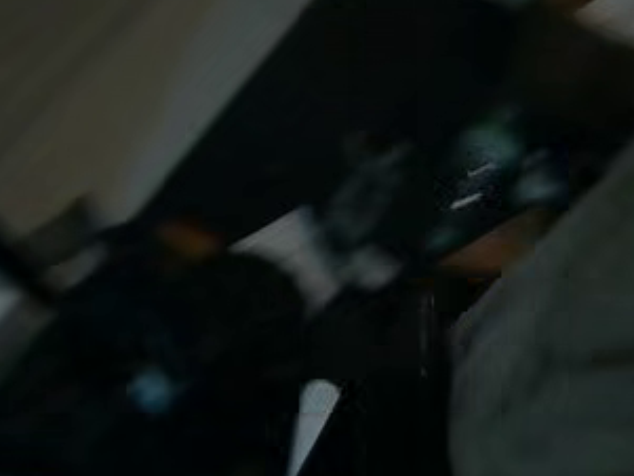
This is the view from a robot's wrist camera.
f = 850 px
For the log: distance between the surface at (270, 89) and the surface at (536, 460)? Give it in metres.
About 0.622 metres.
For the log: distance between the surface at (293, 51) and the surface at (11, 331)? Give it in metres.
About 0.293 metres.
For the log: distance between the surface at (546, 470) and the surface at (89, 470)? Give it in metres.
About 0.559 metres.
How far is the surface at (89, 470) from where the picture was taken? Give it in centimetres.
About 58.1 centimetres.
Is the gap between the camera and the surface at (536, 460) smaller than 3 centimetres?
No.
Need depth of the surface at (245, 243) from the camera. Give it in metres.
About 0.608 metres.
